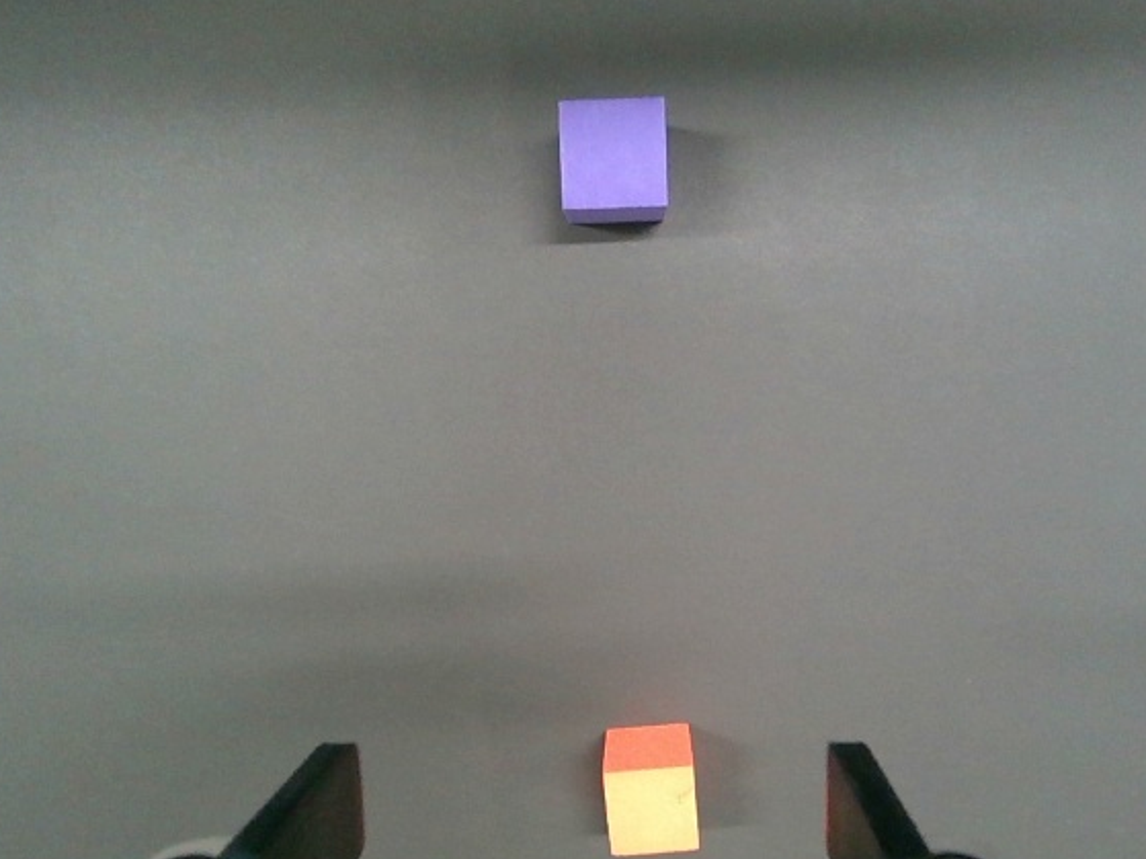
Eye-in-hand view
How much is the width of the orange block at pixel (650, 796)?
a. 3 cm
b. 6 cm
b.
distance from the orange block at pixel (650, 796) to the purple block at pixel (614, 138)?
a. 74 cm
b. 134 cm
c. 41 cm
d. 23 cm
c.
What is the maximum extent of the orange block at pixel (650, 796)?
a. 2 cm
b. 8 cm
c. 4 cm
b.
What's the depth to the orange block at pixel (650, 796)?
a. 27 cm
b. 52 cm
b.
